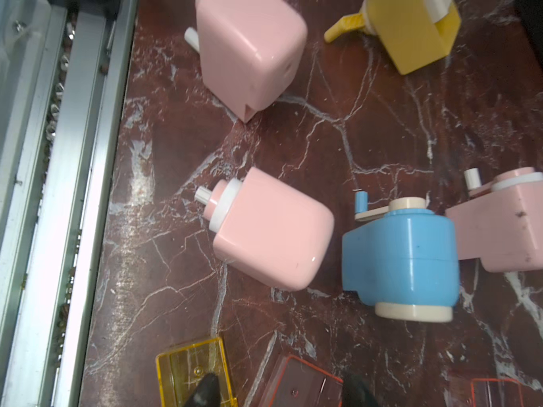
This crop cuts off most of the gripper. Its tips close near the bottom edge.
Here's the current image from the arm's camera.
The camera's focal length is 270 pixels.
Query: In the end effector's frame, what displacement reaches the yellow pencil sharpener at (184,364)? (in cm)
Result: 7 cm to the left, 9 cm down, 8 cm forward
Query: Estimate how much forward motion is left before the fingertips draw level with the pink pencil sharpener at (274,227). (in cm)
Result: 8 cm
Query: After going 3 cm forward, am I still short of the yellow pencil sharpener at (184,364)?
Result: yes
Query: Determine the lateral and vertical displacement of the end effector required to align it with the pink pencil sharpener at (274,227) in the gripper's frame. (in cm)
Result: 0 cm to the left, 2 cm up
